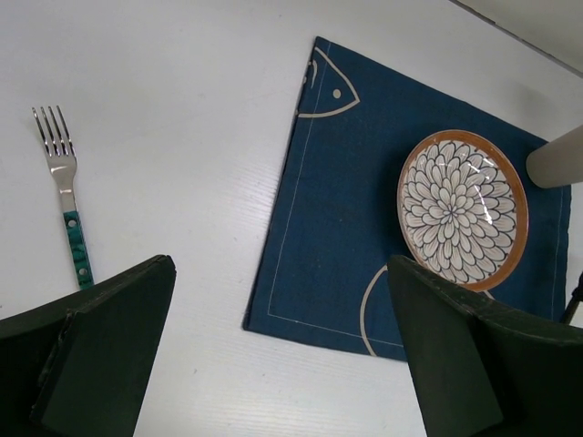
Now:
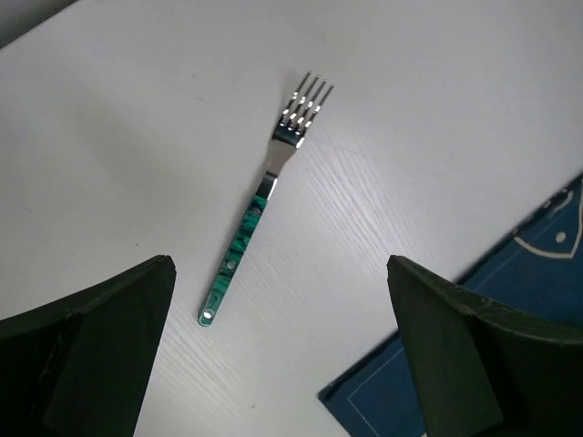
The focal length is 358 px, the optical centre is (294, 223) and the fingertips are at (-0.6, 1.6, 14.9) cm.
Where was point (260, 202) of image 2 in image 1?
[72, 215]
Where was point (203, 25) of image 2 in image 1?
out of view
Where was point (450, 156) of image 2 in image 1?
[200, 96]
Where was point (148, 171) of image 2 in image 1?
out of view
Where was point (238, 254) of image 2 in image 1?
[82, 261]
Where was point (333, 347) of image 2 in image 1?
[223, 282]
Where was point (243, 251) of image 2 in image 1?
[85, 256]
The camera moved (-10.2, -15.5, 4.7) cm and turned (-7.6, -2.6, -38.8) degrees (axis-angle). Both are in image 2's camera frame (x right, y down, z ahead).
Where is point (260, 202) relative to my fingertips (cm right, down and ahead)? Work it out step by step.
In image 1: (72, 215)
Lens distortion: small
Without the rotation = (72, 215) rotated by (7.6, 2.6, 38.8) degrees = (155, 37)
Shift in y = 37 - 202 = -165 px
Pixels from centre = 37 - 223 = -186 px
Depth = (focal length × move down - pixels from centre × move ahead) / shift = (358 × (-15.5) - (-186) × 4.7) / (-165) = (-5549 - (-874.2)) / (-165) = -4674.8 / (-165) = 28.3 cm
Right of the camera = (x - centre x) × depth / focal length = (260 - 294) × 28.3 / 358 = -2.7 cm
Down from the camera = (y - centre y) × depth / focal length = (202 - 223) × 28.3 / 358 = -1.7 cm
Offset = (right, down, depth) - fingertips = (-2.7, -1.7, 28.3) - (-0.6, 1.6, 14.9) = (-2.1, -3.3, 13.4) cm
If I closed now, would that point be between the fingertips? no
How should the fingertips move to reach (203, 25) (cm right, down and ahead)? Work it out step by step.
In image 1: out of view, so can't triangulate
Estimated depth ≈ 25.0 cm
Right of the camera ≈ -6.4 cm
Down from the camera ≈ -14.0 cm
Offset = (right, down, depth) - fingertips = (-6.4, -14.0, 25.0) - (-0.6, 1.6, 14.9) = (-5.8, -15.6, 10.1) cm
If I closed now, would that point be between the fingertips? no
